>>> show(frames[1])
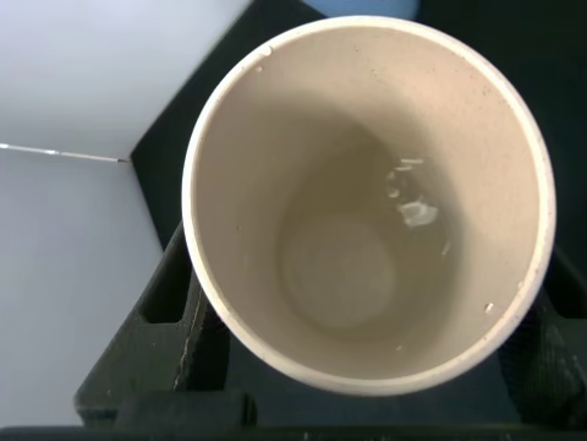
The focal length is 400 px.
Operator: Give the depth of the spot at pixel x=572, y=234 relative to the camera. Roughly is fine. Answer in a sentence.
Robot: As far as I can tell, the spot at pixel x=572, y=234 is 10 inches from the camera.
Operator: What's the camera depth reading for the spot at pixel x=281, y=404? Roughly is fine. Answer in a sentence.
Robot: Seen from the camera, the spot at pixel x=281, y=404 lies at a depth of 16 inches.
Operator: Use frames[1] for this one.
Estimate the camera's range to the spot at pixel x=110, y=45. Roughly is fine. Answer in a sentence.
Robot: The estimated depth of the spot at pixel x=110, y=45 from the camera is 17 inches.
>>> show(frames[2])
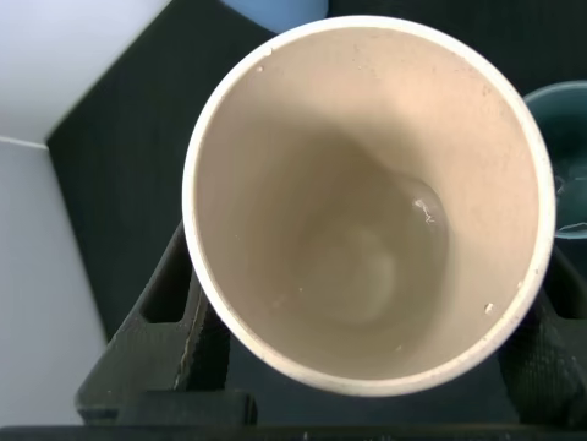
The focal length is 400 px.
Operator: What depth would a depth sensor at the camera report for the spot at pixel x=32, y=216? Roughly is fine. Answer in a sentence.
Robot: In camera coordinates, the spot at pixel x=32, y=216 has a depth of 20 inches.
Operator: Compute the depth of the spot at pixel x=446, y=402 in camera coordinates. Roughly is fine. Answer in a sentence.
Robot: The spot at pixel x=446, y=402 is at a depth of 11 inches.
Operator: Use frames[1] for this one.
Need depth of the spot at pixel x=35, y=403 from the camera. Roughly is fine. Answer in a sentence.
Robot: The range from the camera to the spot at pixel x=35, y=403 is 15 inches.
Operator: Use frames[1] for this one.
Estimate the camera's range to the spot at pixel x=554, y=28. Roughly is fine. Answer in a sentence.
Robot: The camera depth at the spot at pixel x=554, y=28 is 10 inches.
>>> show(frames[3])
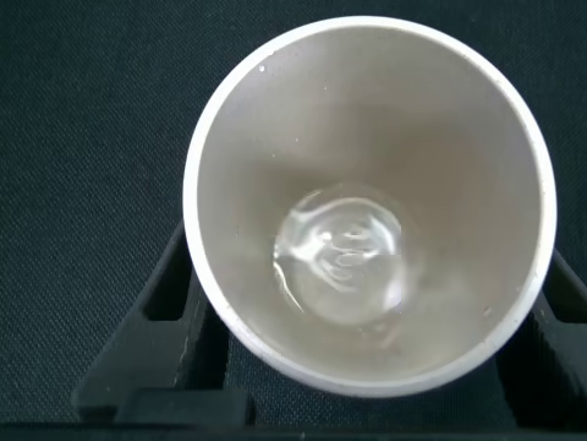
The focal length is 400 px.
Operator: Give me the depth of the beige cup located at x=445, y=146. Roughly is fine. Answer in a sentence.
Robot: Relative to the camera, the beige cup located at x=445, y=146 sits at a depth of 4 inches.
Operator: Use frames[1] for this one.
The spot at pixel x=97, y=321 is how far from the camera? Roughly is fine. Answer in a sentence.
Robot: Looking through the camera, the spot at pixel x=97, y=321 is about 18 inches away.
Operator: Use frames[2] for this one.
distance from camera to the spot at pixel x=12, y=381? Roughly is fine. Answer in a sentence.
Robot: Looking through the camera, the spot at pixel x=12, y=381 is about 16 inches away.
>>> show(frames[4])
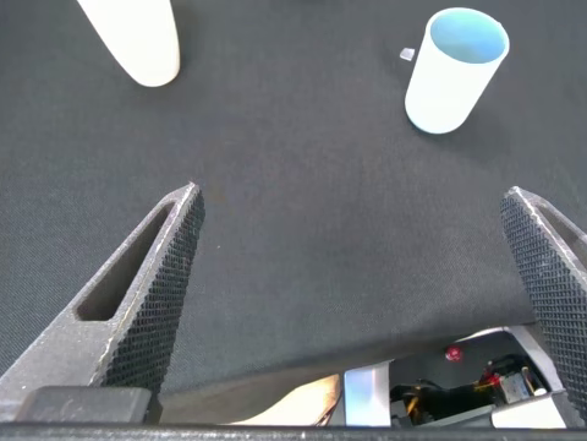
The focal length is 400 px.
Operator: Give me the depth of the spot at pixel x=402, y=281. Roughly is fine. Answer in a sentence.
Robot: The z-distance from the camera to the spot at pixel x=402, y=281 is 13 inches.
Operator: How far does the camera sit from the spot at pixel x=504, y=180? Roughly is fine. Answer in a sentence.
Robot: The distance between the lens and the spot at pixel x=504, y=180 is 15 inches.
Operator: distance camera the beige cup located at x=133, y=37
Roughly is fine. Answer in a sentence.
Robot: The beige cup located at x=133, y=37 is at a depth of 14 inches.
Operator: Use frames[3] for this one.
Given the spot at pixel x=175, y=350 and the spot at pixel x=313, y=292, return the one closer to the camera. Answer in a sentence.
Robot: Looking at the spot at pixel x=175, y=350 and the spot at pixel x=313, y=292, what sits nearer the lens is the spot at pixel x=175, y=350.
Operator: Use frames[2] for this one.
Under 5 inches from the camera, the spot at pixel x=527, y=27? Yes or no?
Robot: no
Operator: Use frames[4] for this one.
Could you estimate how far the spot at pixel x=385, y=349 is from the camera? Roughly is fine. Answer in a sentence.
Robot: The spot at pixel x=385, y=349 has a depth from the camera of 13 inches.
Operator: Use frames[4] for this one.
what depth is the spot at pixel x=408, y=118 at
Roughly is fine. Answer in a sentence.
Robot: The range from the camera to the spot at pixel x=408, y=118 is 16 inches.
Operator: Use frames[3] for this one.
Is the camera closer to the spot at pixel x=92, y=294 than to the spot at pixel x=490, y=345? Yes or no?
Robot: no
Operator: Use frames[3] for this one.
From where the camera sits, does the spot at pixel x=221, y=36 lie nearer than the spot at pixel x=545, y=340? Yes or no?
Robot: no
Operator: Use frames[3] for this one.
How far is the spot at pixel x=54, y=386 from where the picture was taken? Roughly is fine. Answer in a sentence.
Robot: The spot at pixel x=54, y=386 sits 7 inches from the camera.
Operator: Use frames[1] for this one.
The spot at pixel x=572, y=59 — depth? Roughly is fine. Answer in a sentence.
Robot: The camera depth at the spot at pixel x=572, y=59 is 10 inches.
